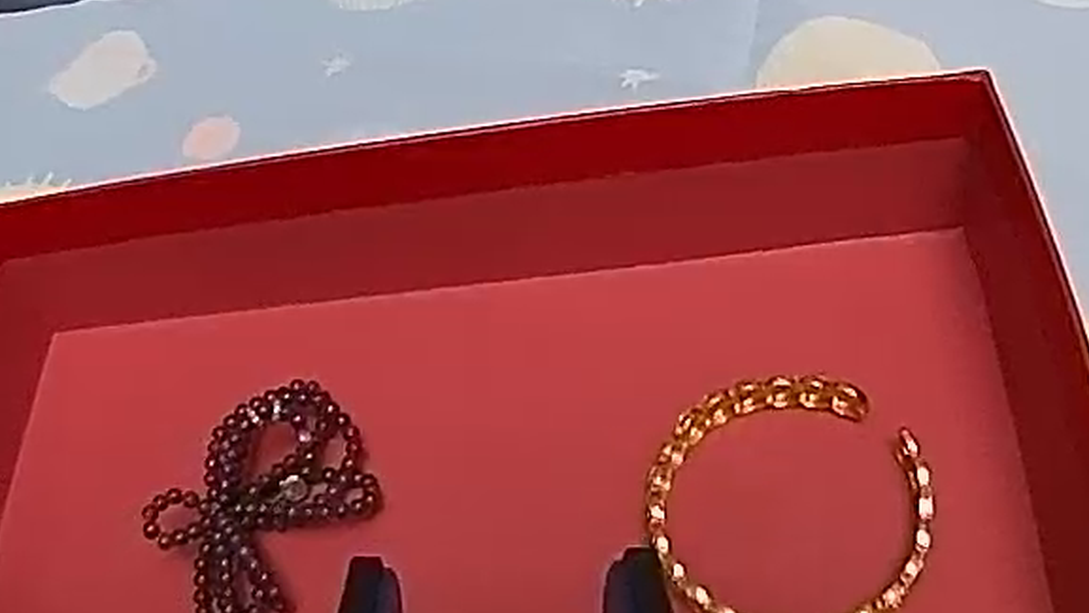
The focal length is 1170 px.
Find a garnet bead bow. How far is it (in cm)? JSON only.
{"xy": [267, 504], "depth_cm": 24.8}
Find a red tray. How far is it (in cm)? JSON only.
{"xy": [1027, 321], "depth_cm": 21.1}
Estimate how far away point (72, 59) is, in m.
0.389
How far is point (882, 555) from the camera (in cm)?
21.6
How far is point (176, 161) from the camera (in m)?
0.340
